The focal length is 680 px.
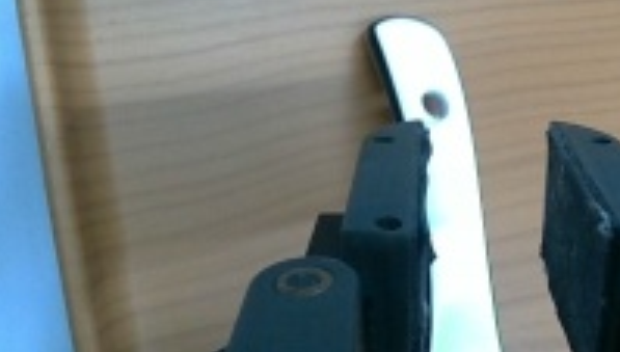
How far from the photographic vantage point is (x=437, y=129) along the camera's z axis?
12.0cm

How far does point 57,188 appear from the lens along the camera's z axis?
0.349 feet

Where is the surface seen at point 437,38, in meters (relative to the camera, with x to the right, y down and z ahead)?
(0.026, -0.027, 0.133)

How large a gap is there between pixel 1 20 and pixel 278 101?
0.145ft

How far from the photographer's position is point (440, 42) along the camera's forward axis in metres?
0.13

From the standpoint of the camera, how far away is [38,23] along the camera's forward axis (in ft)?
0.35

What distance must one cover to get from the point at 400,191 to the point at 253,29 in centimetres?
5.6

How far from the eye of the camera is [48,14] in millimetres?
109

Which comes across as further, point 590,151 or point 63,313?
point 63,313

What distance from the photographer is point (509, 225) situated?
144 millimetres

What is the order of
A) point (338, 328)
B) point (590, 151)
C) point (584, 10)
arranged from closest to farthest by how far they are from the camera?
point (338, 328) → point (590, 151) → point (584, 10)

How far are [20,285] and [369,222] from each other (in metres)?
0.06

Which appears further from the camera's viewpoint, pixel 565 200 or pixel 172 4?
pixel 172 4

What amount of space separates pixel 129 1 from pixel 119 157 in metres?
0.03

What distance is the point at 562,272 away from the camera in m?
0.09

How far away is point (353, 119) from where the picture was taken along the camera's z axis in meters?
0.13

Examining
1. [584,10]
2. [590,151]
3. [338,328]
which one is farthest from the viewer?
[584,10]

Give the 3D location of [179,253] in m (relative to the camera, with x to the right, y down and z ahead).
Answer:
(-0.021, 0.013, 0.119)

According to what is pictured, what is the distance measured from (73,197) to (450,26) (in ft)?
0.26

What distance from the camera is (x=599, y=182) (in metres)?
0.08

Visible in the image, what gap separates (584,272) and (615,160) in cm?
1.7

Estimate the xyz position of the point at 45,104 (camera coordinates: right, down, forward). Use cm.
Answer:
(-3.7, -1.0, 10.6)
